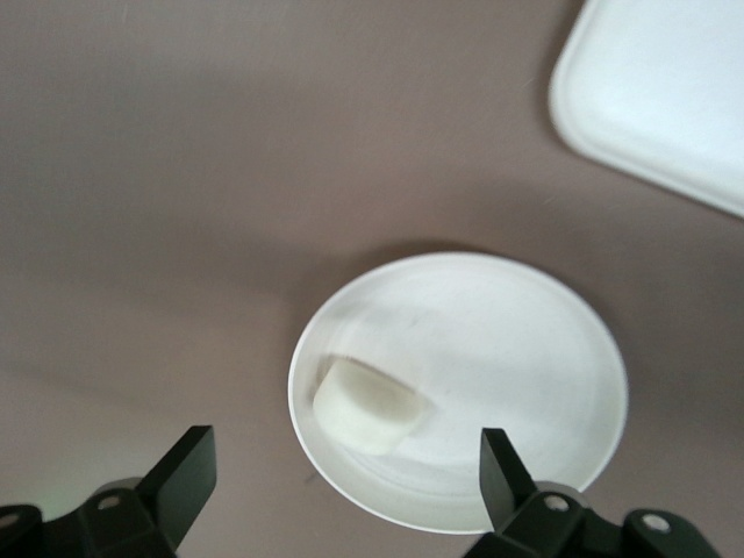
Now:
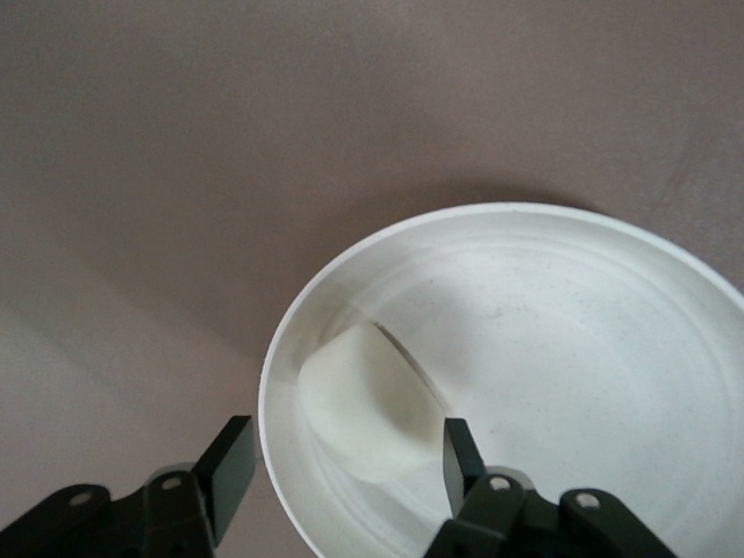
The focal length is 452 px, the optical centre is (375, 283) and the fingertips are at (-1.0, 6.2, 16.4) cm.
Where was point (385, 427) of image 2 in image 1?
[373, 420]
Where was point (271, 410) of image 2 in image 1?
[306, 437]
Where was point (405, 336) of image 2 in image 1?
[367, 357]
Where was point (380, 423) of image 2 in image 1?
[369, 419]
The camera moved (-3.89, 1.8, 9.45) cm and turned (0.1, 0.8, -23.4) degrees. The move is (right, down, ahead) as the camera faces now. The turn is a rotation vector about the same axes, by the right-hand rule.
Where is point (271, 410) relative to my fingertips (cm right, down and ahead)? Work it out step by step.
Match in image 1: (306, 437)
Lens distortion: small
Without the rotation = (306, 437) rotated by (-0.1, -0.8, 23.4) degrees = (244, 397)
Shift in x = 244 - 271 = -27 px
Pixels from centre = 244 - 375 = -131 px
Depth = (focal length * move right - pixels from centre * move ahead) / shift = (452 * (-3.89) - (-131) * 9.45) / (-27) = (-1758.28 - (-1237.95)) / (-27) = -520.33 / (-27) = 19.3 cm
Right of the camera = (x - centre x) * depth / focal length = (271 - 375) * 19.3 / 452 = -4.4 cm
Down from the camera = (y - centre y) * depth / focal length = (410 - 283) * 19.3 / 452 = 5.4 cm
Offset = (right, down, depth) - fingertips = (-4.4, 5.4, 19.3) - (-1.0, 6.2, 16.4) = (-3.4, -0.8, 2.9) cm
Between the fingers? no
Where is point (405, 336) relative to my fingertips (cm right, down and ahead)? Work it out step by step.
Match in image 1: (367, 357)
Lens distortion: small
Without the rotation = (367, 357) rotated by (-0.1, -0.8, 23.4) degrees = (332, 347)
Shift in x = 332 - 405 = -73 px
Pixels from centre = 332 - 375 = -43 px
Depth = (focal length * move right - pixels from centre * move ahead) / shift = (452 * (-3.89) - (-43) * 9.45) / (-73) = (-1758.28 - (-406.35)) / (-73) = -1351.93 / (-73) = 18.5 cm
Right of the camera = (x - centre x) * depth / focal length = (405 - 375) * 18.5 / 452 = 1.2 cm
Down from the camera = (y - centre y) * depth / focal length = (336 - 283) * 18.5 / 452 = 2.2 cm
Offset = (right, down, depth) - fingertips = (1.2, 2.2, 18.5) - (-1.0, 6.2, 16.4) = (2.2, -4.0, 2.1) cm
Between the fingers? no
